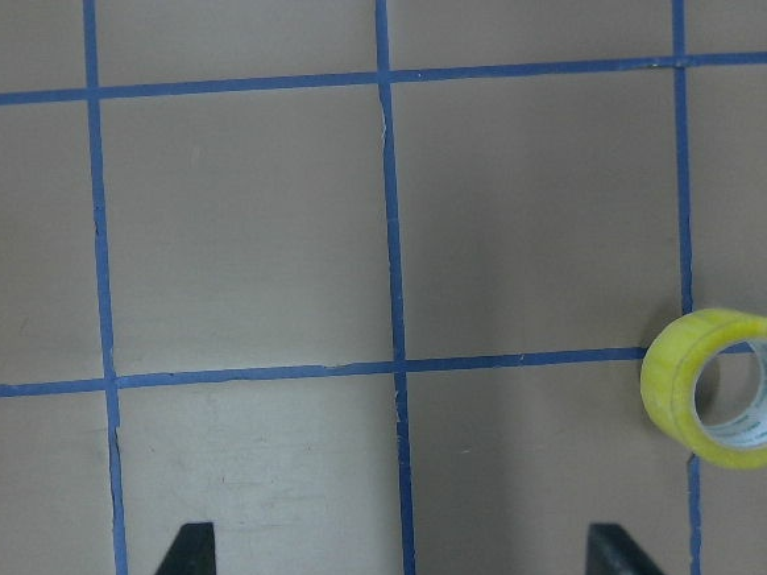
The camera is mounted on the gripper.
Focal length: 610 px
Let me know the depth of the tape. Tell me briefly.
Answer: 46 centimetres or so.
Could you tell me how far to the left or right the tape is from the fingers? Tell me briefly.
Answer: My estimate is 24 centimetres right.
